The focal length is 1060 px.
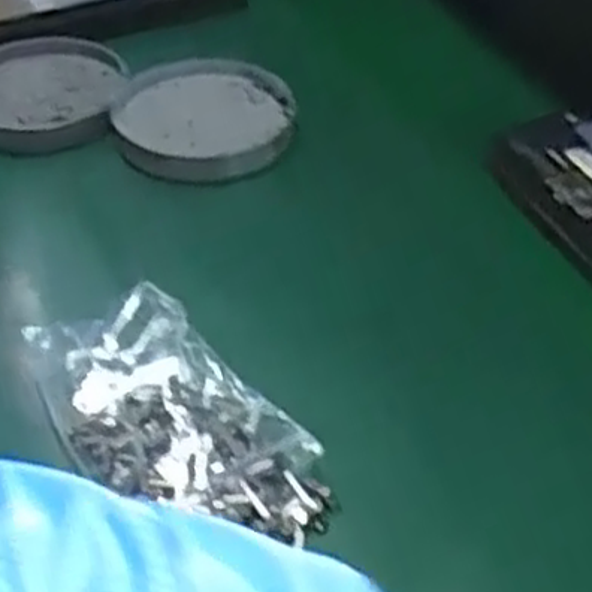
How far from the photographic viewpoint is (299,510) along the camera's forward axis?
44.9 cm

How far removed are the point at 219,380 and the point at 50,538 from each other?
0.163m

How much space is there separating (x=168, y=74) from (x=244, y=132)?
0.225ft

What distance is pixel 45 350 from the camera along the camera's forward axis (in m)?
0.520

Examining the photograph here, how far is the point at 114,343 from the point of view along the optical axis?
0.507 m

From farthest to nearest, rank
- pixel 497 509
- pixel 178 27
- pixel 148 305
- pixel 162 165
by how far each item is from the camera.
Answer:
pixel 178 27
pixel 162 165
pixel 497 509
pixel 148 305

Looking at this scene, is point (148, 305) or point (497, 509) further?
point (497, 509)

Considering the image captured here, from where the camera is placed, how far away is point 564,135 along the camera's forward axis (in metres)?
0.658

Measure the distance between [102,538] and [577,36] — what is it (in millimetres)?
1288

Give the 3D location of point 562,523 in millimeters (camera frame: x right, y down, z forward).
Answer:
(145, 124, 579)

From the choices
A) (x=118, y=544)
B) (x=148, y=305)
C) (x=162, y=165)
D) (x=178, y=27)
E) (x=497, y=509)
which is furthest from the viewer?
(x=178, y=27)

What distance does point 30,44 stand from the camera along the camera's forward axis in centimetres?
74.9

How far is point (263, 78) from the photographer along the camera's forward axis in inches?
28.59

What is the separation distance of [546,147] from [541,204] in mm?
53

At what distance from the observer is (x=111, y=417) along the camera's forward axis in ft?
1.585

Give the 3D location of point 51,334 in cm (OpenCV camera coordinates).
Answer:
(-12.2, 1.9, 52.0)

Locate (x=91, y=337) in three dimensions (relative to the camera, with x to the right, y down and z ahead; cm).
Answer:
(-10.1, 2.0, 51.8)

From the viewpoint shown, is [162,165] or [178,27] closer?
[162,165]

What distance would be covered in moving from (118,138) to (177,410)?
0.849 feet

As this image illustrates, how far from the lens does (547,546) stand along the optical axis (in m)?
0.581

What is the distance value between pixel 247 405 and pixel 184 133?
10.23 inches

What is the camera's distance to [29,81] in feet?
2.407
